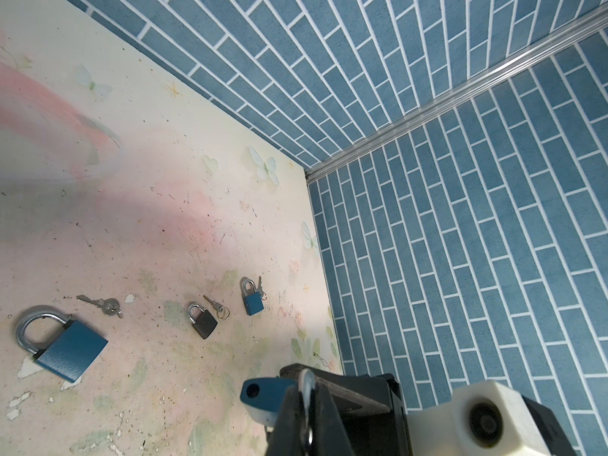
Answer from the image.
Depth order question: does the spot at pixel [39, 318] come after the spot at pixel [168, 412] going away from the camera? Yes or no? no
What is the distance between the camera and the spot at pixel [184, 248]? 41.0cm
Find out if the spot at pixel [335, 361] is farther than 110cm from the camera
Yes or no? no
